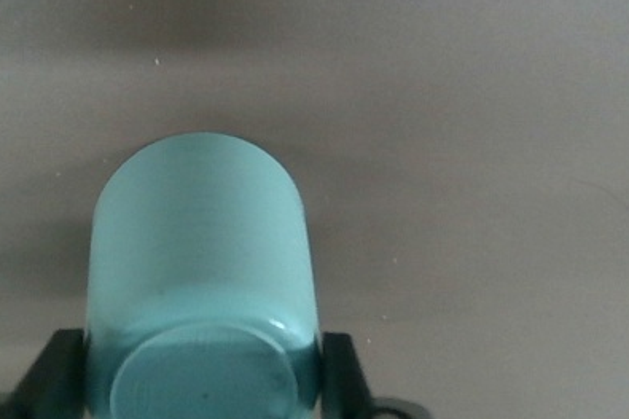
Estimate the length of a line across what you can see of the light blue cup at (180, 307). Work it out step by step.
Real span ~ 5.6 cm
Endpoints: (88, 307), (314, 307)
Span in pixels = 314 - 88 = 226 px
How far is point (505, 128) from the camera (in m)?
0.214
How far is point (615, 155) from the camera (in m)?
0.222
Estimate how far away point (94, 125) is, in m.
0.201
